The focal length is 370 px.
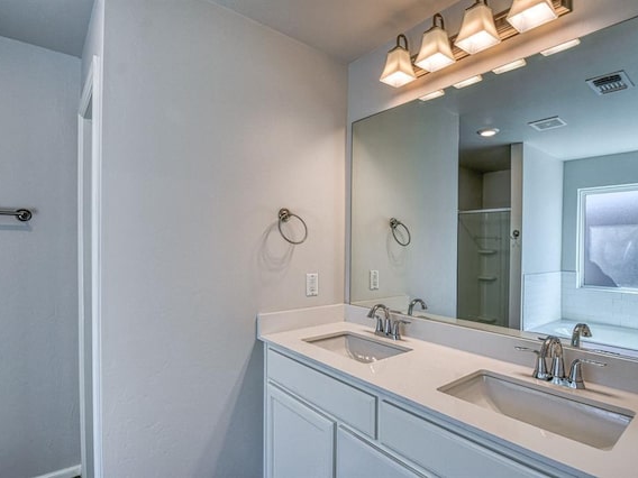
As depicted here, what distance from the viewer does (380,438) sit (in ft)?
3.78

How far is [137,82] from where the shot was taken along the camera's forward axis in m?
1.50

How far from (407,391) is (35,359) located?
2.05 m

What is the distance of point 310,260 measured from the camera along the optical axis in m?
2.00

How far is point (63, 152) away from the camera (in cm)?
214

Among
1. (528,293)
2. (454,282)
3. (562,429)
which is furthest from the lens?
(454,282)

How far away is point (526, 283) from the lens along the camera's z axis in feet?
4.64

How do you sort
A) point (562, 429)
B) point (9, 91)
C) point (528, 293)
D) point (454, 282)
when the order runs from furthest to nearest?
point (9, 91)
point (454, 282)
point (528, 293)
point (562, 429)

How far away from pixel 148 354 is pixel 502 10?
6.39 ft

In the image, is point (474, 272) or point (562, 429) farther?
point (474, 272)

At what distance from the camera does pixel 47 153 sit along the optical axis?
2.10 metres

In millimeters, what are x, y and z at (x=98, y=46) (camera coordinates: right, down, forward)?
(-878, -768, 1502)

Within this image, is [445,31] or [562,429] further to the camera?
[445,31]

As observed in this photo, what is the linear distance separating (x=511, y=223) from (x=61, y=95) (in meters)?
2.44

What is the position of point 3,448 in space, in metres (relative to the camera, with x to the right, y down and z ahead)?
(-1.64, 1.09, 1.98)

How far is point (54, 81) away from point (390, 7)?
6.11 ft

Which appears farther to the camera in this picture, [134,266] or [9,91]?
[9,91]

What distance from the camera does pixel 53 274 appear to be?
211 centimetres

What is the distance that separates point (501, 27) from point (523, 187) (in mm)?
625

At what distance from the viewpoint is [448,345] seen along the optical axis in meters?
1.58

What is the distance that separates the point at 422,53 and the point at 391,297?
1192 mm

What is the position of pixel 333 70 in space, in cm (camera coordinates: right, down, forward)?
(8, -97, 210)

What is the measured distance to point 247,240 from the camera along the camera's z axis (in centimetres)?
177
